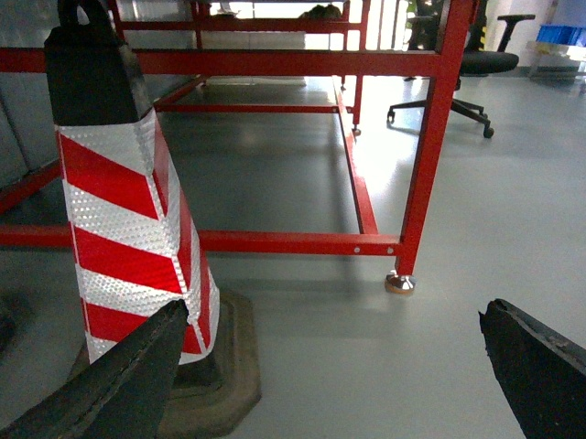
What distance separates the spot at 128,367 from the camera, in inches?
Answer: About 3.0 inches.
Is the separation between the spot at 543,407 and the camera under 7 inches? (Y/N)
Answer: Y.
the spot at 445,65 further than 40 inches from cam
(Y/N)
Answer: N.
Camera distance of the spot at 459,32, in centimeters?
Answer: About 63.8 centimeters.
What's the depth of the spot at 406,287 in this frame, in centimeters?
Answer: About 96.6 centimeters.
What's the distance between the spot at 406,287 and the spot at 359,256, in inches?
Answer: About 7.4 inches.
